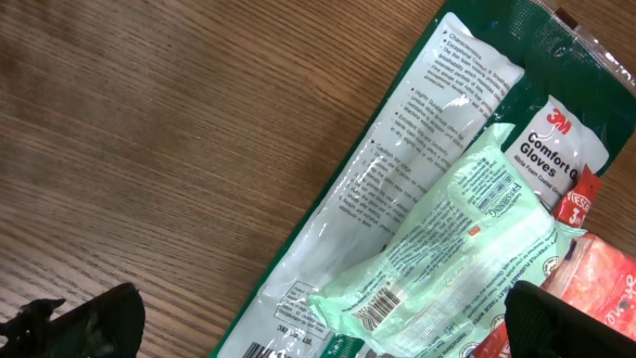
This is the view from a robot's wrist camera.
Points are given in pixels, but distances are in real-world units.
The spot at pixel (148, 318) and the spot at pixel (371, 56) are 0.185 m apart.
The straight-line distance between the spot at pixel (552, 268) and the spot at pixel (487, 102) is 0.088 m.
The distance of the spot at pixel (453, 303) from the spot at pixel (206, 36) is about 0.177 m.
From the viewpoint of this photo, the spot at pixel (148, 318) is 0.190 m away.
